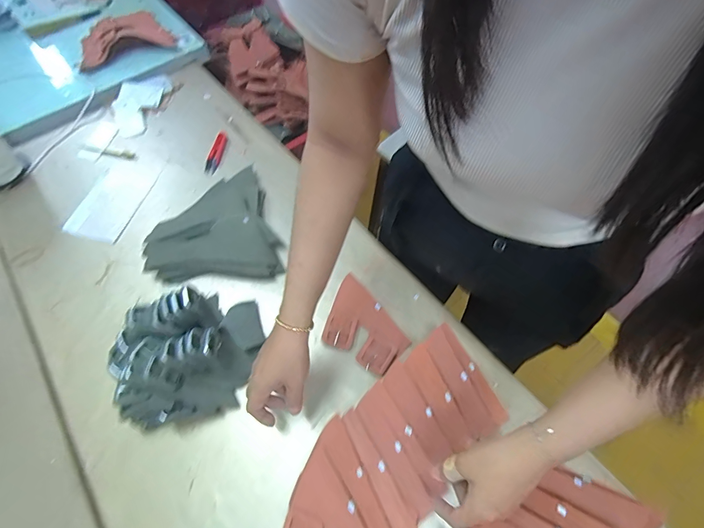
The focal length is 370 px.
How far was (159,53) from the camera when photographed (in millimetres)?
874

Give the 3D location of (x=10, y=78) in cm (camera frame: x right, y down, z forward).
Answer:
(-77.7, -42.3, 85.4)

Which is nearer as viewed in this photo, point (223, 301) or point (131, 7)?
point (223, 301)

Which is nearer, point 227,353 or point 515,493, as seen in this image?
point 515,493

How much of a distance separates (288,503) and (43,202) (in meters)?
0.692

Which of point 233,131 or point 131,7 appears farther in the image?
point 131,7

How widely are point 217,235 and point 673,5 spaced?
0.594 m

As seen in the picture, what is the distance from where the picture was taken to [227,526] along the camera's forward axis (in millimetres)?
453

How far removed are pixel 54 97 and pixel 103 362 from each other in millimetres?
648

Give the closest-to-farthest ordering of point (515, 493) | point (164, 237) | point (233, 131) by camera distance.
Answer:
point (515, 493), point (164, 237), point (233, 131)

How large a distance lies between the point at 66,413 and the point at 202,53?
81.6 cm

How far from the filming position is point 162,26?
36.29 inches

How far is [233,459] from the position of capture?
1.616 ft

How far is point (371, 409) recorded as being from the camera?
0.483m

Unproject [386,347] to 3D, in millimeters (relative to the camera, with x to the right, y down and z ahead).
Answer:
(51, 120, 539)

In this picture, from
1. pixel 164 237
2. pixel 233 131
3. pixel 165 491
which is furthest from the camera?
pixel 233 131

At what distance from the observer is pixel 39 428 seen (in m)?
0.593

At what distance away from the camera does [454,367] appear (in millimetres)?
509

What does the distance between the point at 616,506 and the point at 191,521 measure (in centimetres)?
50.1

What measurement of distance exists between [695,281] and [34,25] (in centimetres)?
135.5

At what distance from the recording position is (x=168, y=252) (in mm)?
609

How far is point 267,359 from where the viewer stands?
43.3 centimetres

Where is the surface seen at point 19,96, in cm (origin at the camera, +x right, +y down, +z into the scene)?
(-73.1, -36.9, 82.5)
